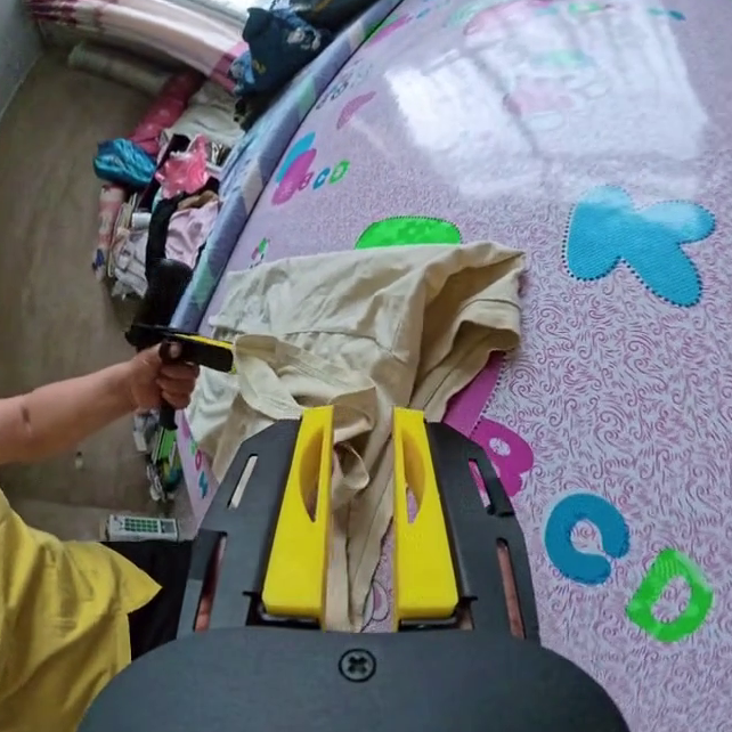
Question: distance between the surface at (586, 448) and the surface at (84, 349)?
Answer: 337.3 centimeters.

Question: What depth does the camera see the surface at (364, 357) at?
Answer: 28.8 centimeters.

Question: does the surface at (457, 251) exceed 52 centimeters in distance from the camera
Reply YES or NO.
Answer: NO.

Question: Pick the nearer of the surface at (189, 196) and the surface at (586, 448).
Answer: The surface at (586, 448).

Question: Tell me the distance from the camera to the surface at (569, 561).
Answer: 13.4 centimeters.

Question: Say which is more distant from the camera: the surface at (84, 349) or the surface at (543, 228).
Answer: The surface at (84, 349).

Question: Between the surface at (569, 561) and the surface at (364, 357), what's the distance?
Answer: 22.2 centimeters.

